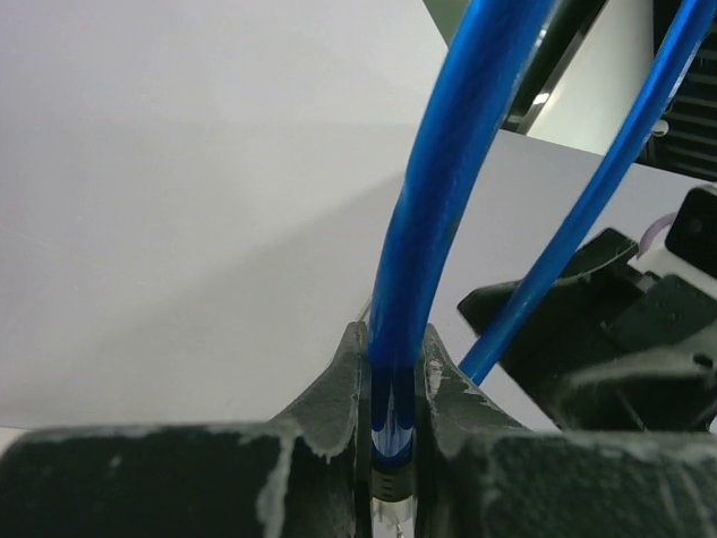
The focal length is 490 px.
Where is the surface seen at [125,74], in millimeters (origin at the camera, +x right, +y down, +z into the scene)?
(-293, -246, 645)

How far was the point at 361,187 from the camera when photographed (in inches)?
39.73

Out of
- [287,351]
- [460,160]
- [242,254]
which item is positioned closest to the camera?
[460,160]

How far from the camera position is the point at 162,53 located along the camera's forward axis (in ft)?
2.173

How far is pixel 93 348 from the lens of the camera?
2.478 feet

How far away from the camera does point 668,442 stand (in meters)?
0.033

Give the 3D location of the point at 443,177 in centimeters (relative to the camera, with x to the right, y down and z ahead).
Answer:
(1.6, -1.7, 9.1)

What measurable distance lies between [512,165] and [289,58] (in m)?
0.596

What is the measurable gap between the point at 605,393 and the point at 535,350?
80 millimetres

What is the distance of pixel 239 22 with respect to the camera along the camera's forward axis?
2.337ft

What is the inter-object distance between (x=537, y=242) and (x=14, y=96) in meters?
0.895

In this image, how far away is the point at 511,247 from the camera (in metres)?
1.043

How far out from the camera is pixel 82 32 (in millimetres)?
598

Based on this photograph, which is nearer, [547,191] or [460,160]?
[460,160]

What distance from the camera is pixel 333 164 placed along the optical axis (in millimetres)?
935

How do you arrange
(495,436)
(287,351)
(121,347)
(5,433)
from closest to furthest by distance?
1. (495,436)
2. (5,433)
3. (121,347)
4. (287,351)

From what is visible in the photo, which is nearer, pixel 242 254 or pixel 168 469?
pixel 168 469

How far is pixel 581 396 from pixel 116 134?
67.2 centimetres

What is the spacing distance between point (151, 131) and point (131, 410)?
454 mm

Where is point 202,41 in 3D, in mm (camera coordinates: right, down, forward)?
(-212, -312, 689)

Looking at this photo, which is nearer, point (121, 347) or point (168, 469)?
point (168, 469)

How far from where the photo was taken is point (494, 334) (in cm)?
19.8

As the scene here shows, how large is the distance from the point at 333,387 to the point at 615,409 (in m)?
0.139
